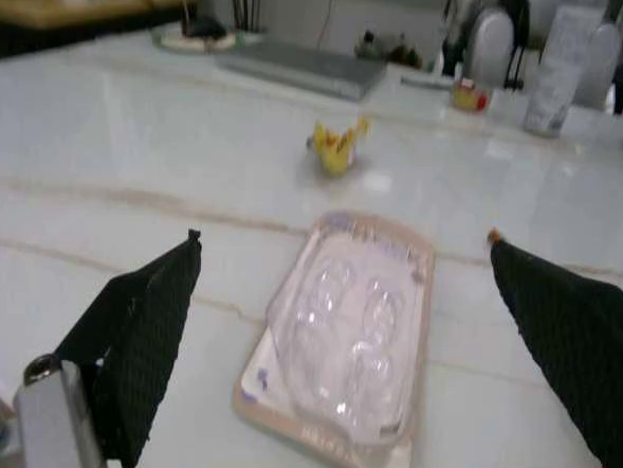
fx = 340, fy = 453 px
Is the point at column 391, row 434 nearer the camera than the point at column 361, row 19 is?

yes

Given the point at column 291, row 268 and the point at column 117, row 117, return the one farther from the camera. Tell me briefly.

Farther: the point at column 117, row 117

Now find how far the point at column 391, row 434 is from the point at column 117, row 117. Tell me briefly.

Best guess: 0.519 m.

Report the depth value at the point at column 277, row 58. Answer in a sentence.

That's 0.707 m.

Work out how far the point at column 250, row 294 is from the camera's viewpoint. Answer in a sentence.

That's 0.273 m.

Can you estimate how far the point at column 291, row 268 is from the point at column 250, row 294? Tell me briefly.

Roughly 0.039 m.

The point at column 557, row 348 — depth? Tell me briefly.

Looks like 0.089 m.

